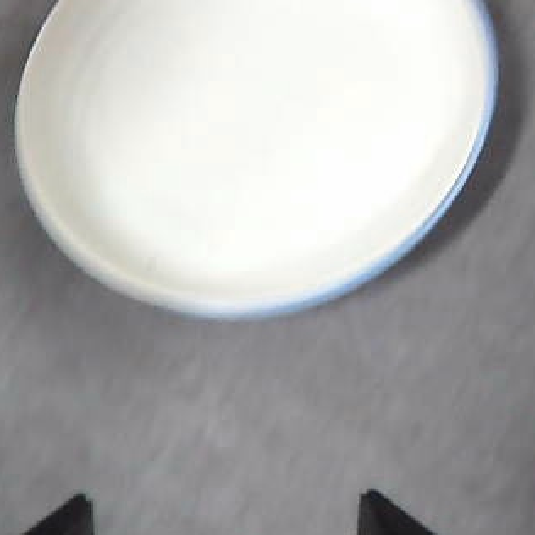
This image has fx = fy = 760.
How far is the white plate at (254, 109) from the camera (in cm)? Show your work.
Actual size ≈ 20.3 cm
Edge pixels: (16, 124), (486, 124)
Size in the image = 486 − 16 = 470 px
Depth = focal length × actual size ÷ size in the image = 760 × 20.3 ÷ 470 = 32.8 cm
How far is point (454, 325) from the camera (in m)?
0.309
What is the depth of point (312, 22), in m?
0.356
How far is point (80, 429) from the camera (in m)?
0.347
